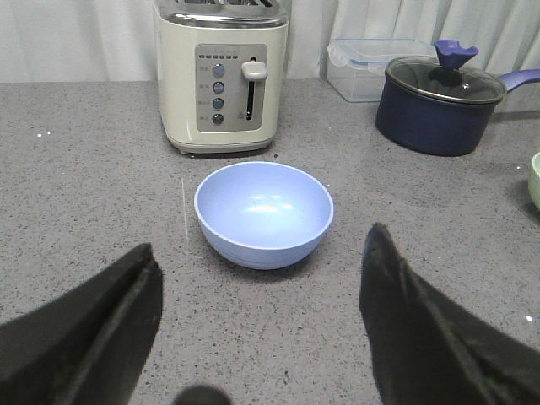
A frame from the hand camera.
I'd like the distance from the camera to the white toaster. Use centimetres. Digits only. 47.7
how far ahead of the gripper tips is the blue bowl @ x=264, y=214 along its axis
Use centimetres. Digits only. 31.6
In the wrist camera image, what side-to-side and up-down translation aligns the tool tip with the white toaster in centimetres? left: 4.9, then up: 2.2
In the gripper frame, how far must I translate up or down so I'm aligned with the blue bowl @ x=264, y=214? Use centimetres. down: 11.7
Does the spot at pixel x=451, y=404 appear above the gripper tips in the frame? no
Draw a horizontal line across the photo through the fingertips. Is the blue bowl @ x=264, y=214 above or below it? above
